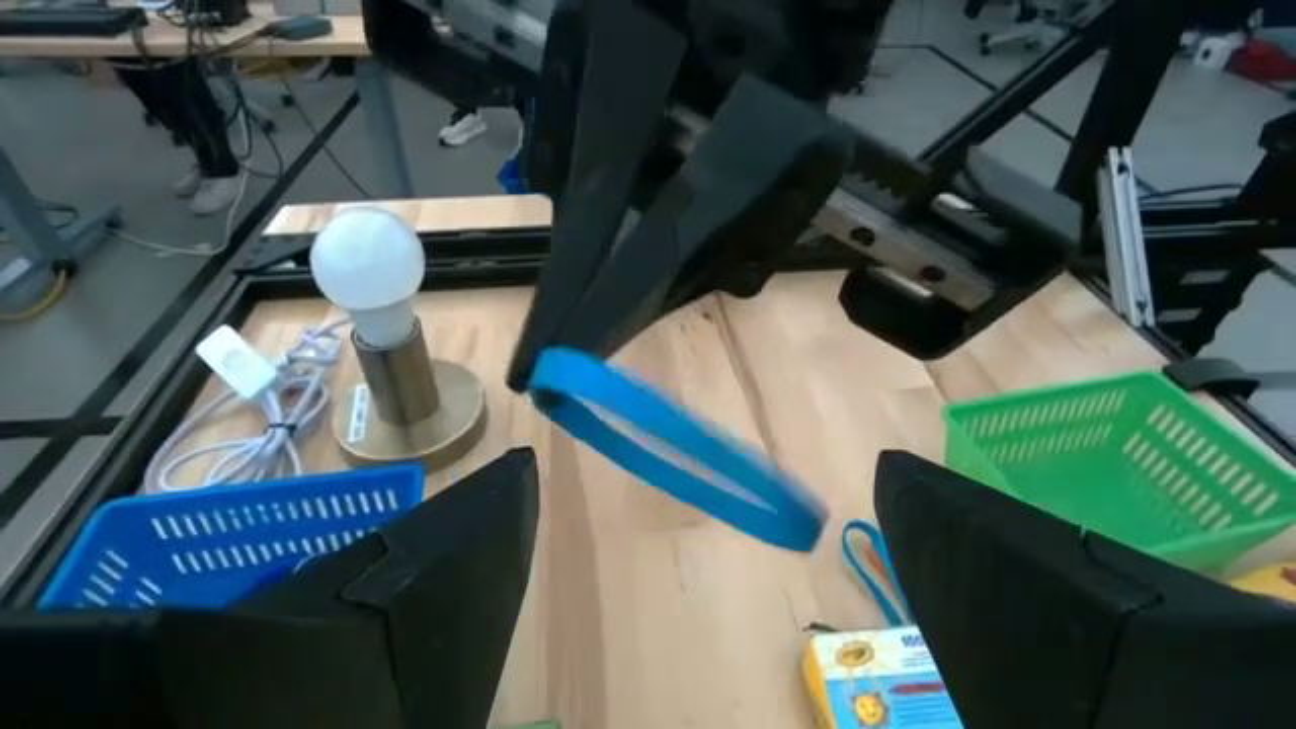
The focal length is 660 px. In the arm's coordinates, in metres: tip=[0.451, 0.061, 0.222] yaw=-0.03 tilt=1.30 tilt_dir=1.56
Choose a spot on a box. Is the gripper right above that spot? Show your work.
Box: at (875, 685)
Going straight down, the gripper lands at: (713, 484)
Gap right in the image ≈ 0.073 m
Gap up in the image ≈ 0.070 m (measured in the arm's xy plane; from this camera angle, the point appears below the landing spot)
Image right, in the arm's axes = (cos(yaw), sin(yaw)) = (cos(-0.03), sin(-0.03)) = (1.000, -0.030)
Image up, in the arm's axes = (-sin(yaw), cos(yaw)) = (0.030, 1.000)
Move = gap right × image right + gap up × image up = 0.073 × (1.000, -0.030) + 0.070 × (0.030, 1.000) = (0.075, 0.068) m
Goal = tip + move = (0.451, 0.061) + (0.075, 0.068) = (0.526, 0.129) m
Length of the move = √(0.075² + 0.068²) = 0.101 m
Lined up (within 0.02 m)? 0.101 ≥ 0.02, so no
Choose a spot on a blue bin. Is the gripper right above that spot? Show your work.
Blue bin: at (177, 549)
Going straight down, the gripper lands at: (713, 484)
Gap right in the image ≈ -0.265 m
Gap up in the image ≈ 0.138 m (measured in the arm's xy plane; from this camera angle, the point appears below the landing spot)
Image right, in the arm's axes = (cos(yaw), sin(yaw)) = (cos(-0.03), sin(-0.03)) = (1.000, -0.030)
Image up, in the arm's axes = (-sin(yaw), cos(yaw)) = (0.030, 1.000)
Move = gap right × image right + gap up × image up = -0.265 × (1.000, -0.030) + 0.138 × (0.030, 1.000) = (-0.261, 0.146) m
Goal = tip + move = (0.451, 0.061) + (-0.261, 0.146) = (0.190, 0.207) m
Length of the move = √((-0.261)² + 0.146²) = 0.299 m
Lined up (within 0.02 m)? 0.299 ≥ 0.02, so no
